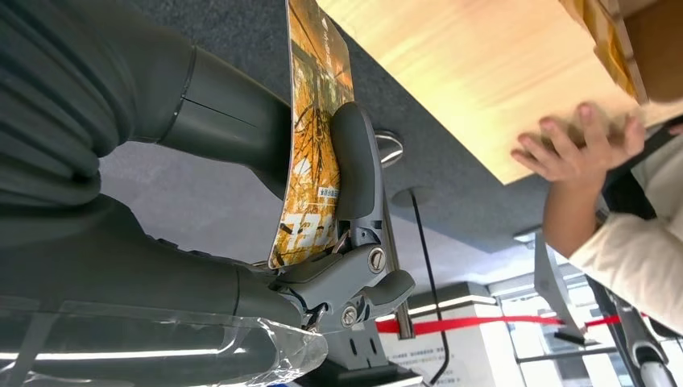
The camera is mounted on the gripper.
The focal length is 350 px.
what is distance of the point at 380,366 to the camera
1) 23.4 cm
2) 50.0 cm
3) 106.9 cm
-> 3
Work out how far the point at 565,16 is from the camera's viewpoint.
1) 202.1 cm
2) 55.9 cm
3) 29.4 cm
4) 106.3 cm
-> 3
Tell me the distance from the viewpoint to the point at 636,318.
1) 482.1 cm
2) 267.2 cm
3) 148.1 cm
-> 3
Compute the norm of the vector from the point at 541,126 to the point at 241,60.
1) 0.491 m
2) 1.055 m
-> 2
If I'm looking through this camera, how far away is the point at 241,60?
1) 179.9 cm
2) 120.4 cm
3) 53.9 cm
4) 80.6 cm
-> 2
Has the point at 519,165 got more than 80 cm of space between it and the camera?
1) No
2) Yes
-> 1
